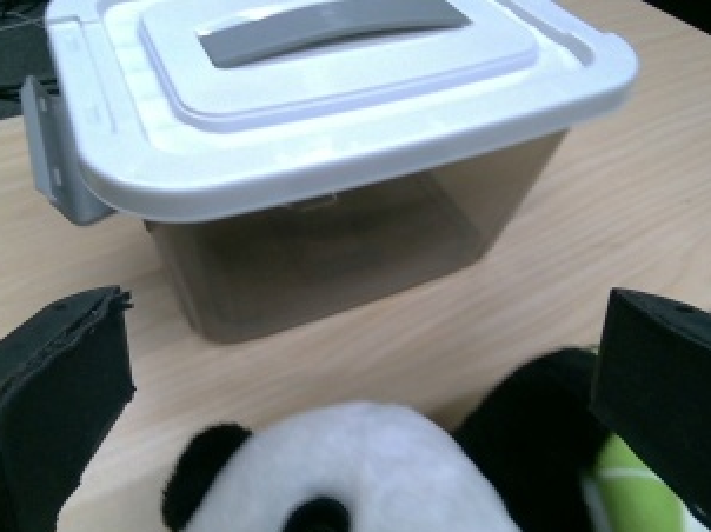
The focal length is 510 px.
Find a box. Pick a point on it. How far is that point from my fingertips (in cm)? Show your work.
Where the fingertips would meet: pixel (362, 311), depth ≈ 11.2 cm
Box: pixel (321, 135), depth ≈ 17.9 cm
Forward = object depth - fingertip depth = 17.9 - 11.2 = 6.7 cm
Right of the fingertips ≈ -0.8 cm
Down from the fingertips ≈ -5.8 cm
Straight-line distance = sqrt(forward^2 + right^2 + down^2) = sqrt(6.7^2 + (-0.8)^2 + (-5.8)^2) = 8.9 cm
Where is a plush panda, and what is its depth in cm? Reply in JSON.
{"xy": [354, 488], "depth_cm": 13.8}
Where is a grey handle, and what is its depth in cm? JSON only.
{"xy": [300, 29], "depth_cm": 21.9}
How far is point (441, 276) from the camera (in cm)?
31.2
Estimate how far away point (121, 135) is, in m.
0.175
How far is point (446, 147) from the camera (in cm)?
18.7
